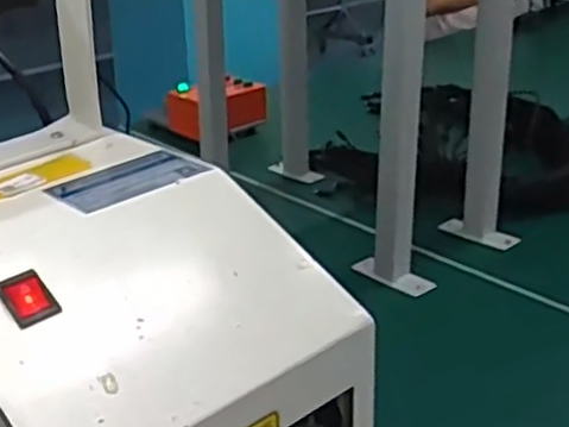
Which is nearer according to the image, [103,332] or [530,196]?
[103,332]

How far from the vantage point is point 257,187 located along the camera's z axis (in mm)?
1187

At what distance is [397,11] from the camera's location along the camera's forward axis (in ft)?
2.698

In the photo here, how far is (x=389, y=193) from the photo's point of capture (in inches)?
35.95

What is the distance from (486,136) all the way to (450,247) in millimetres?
164

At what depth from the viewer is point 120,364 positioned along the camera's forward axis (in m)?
0.396

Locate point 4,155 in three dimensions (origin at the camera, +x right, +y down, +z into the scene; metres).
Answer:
(-0.202, -0.042, 0.549)

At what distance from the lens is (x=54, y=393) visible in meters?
0.373

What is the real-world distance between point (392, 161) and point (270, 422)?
1.687ft

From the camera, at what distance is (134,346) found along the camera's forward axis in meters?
0.405

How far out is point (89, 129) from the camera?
0.589 meters

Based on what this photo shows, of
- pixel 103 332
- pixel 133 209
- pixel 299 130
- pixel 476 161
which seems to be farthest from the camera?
pixel 299 130

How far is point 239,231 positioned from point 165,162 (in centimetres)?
8.6

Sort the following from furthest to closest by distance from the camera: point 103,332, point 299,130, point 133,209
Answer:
point 299,130
point 133,209
point 103,332

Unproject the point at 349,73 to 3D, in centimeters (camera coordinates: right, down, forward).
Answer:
(9.7, -21.4, 123.4)

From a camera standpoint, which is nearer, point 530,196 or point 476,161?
point 476,161

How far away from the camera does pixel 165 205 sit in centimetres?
48.2

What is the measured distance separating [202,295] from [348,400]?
114mm

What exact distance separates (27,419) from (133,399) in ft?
0.172

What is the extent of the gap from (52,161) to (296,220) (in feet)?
1.960

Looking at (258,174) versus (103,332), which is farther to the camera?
(258,174)

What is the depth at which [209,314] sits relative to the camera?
0.432 meters

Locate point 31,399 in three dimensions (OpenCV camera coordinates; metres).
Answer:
(-0.121, 0.089, 0.366)
